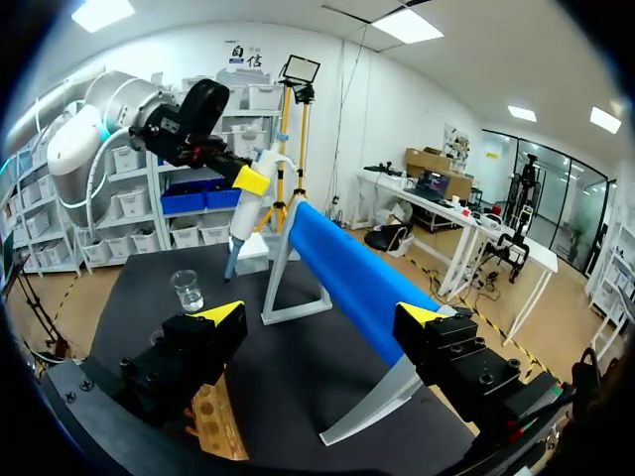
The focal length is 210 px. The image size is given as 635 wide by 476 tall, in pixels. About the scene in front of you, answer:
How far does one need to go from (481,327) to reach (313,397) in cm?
172.1

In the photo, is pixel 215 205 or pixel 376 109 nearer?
pixel 215 205

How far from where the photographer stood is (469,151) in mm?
3797

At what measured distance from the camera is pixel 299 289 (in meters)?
0.533

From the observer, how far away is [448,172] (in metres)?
3.027

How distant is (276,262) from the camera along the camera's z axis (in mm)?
371

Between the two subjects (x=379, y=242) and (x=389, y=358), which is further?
(x=379, y=242)

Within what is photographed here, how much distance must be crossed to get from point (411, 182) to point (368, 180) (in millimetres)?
497

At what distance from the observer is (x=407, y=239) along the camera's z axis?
2.143 m

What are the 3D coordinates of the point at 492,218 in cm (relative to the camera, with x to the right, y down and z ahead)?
(131.1, -9.7, 120.9)

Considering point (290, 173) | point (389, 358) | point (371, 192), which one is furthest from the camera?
point (371, 192)

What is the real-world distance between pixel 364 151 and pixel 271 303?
2.699 meters

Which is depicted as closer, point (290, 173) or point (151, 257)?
point (151, 257)

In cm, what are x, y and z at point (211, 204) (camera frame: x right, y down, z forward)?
(-93.1, -22.5, 159.6)

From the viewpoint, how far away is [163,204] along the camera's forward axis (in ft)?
4.599

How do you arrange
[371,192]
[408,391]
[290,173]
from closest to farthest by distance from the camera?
[408,391] < [290,173] < [371,192]

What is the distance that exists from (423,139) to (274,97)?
268.4 cm

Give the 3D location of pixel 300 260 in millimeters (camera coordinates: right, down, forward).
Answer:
(-68, 91, 653)

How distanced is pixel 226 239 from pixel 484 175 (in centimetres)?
593.9

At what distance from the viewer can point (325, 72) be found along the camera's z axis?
200.8 cm

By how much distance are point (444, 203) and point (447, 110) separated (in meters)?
2.902

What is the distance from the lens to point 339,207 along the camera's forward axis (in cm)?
288.1

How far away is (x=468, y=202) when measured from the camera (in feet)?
10.939
